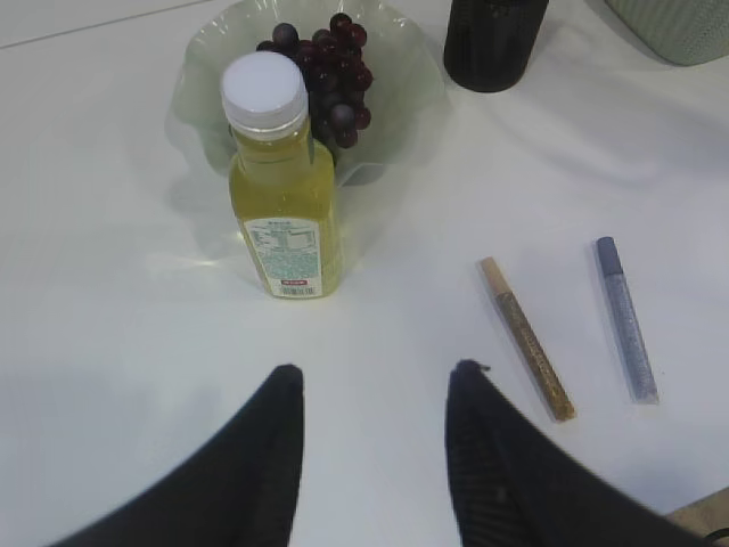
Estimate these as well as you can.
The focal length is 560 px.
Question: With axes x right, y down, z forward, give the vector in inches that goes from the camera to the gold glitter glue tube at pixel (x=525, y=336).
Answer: (4.6, 2.4, 16.1)

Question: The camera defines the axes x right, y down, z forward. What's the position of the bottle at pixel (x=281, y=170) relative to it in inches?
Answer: (-1.7, -1.8, 11.8)

